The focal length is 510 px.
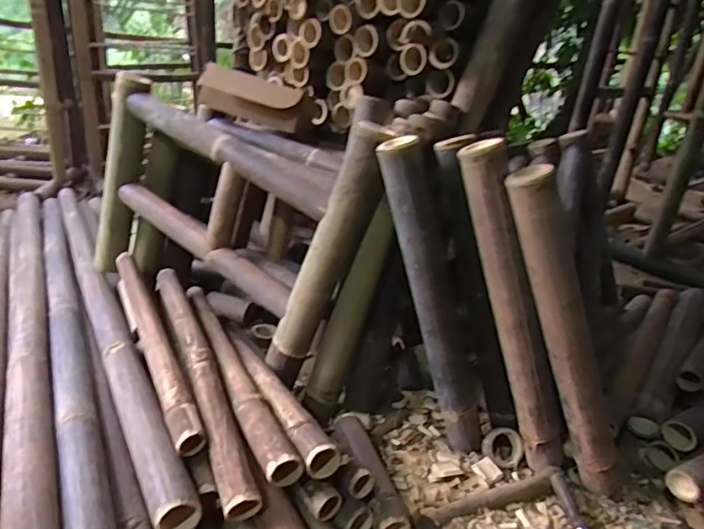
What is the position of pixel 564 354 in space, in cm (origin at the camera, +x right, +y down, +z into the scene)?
(34.3, 14.5, 81.8)

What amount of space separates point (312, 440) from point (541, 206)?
18.64 inches

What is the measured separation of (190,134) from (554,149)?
0.873 meters

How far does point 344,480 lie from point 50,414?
486mm

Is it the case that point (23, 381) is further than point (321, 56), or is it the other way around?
point (321, 56)

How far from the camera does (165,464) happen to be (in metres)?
0.720

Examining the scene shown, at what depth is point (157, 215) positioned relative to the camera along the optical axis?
1.172 meters

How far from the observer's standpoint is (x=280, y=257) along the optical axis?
1140mm

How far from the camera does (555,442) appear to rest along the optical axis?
35.86 inches

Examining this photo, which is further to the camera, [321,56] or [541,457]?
[321,56]

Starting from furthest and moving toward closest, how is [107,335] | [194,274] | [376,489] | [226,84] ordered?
[194,274], [226,84], [107,335], [376,489]

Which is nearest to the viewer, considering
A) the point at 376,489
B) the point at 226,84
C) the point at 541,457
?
the point at 376,489

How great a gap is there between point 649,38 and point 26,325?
2.133 m

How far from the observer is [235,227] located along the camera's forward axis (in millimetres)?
1074

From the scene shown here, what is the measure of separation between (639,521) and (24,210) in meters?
1.929

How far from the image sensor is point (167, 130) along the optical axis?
1.077m

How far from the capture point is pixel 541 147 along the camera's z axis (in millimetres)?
1290

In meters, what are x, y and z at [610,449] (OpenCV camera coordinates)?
(0.459, 0.327, 0.897)

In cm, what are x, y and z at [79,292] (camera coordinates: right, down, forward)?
(-65.6, 6.8, 122.1)

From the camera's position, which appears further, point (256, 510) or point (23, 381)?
point (23, 381)

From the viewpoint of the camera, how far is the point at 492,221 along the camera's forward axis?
78.3 cm

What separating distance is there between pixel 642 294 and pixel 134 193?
145.5 centimetres

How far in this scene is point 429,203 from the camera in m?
0.818
